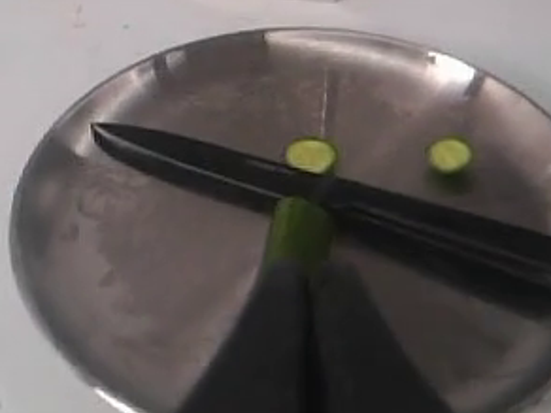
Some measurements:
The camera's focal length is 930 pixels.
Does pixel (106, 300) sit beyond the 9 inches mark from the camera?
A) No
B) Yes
B
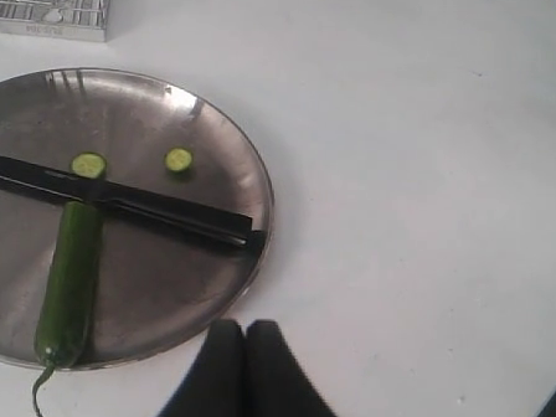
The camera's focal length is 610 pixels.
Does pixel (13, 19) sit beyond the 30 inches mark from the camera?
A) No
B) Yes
A
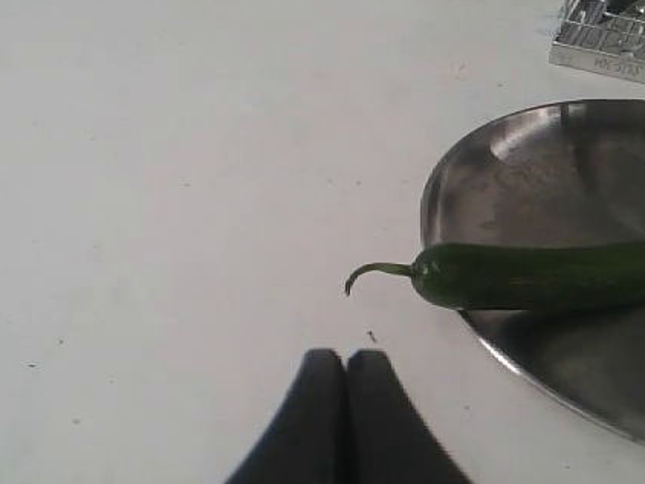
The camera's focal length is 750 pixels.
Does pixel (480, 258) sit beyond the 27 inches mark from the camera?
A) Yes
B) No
B
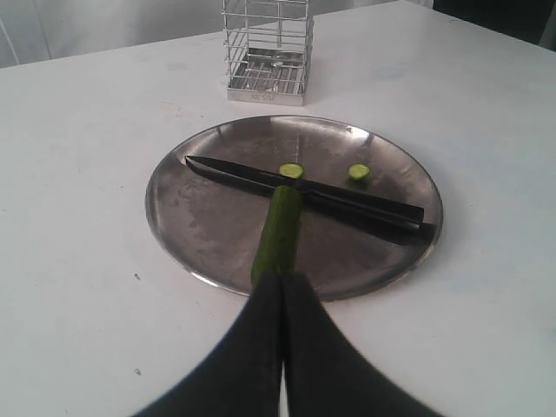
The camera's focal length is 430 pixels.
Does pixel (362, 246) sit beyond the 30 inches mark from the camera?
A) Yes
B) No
B
